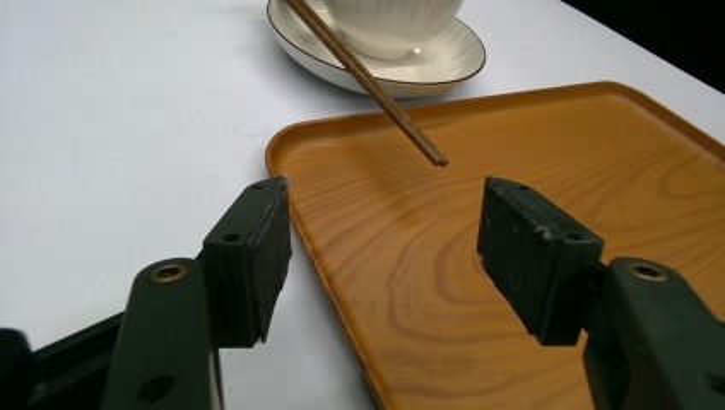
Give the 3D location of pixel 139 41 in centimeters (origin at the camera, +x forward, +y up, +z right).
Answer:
(26.7, 11.9, -16.2)

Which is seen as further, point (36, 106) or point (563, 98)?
point (563, 98)

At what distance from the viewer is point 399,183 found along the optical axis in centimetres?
21.7

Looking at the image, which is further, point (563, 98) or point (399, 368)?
point (563, 98)

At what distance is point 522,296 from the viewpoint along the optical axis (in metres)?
0.087

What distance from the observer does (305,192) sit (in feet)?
0.657

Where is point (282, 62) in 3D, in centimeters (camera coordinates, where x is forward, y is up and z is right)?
(29.0, 11.2, -6.3)

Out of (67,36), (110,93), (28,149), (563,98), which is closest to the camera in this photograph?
(28,149)

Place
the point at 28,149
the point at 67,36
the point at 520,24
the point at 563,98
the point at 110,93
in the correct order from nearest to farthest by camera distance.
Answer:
the point at 28,149 → the point at 110,93 → the point at 67,36 → the point at 563,98 → the point at 520,24

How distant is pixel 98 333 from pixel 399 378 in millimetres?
108

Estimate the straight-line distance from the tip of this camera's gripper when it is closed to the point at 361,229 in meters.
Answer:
0.085

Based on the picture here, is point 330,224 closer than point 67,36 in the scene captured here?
Yes

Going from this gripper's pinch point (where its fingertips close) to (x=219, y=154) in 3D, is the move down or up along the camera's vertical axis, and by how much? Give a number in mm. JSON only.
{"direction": "up", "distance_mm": 24}

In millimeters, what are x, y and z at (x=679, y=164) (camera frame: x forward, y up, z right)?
(305, 34, 263)

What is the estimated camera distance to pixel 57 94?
0.206 m

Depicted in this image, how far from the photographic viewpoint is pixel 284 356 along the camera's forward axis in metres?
0.144

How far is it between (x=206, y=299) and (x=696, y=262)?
28.4 centimetres

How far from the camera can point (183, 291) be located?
65 millimetres

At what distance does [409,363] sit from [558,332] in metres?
0.081

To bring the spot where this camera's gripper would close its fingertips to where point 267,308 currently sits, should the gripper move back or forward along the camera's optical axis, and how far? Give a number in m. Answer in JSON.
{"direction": "back", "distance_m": 0.026}

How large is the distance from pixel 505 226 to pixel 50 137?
0.711 ft

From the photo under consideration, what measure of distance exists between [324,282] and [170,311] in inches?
3.89

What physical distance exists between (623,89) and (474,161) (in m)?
0.240

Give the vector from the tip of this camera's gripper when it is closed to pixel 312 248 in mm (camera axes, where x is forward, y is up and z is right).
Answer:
(61, -24, -28)

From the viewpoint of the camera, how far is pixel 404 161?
0.232 metres

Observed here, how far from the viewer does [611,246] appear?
8.62 inches

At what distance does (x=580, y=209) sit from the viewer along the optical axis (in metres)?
0.236
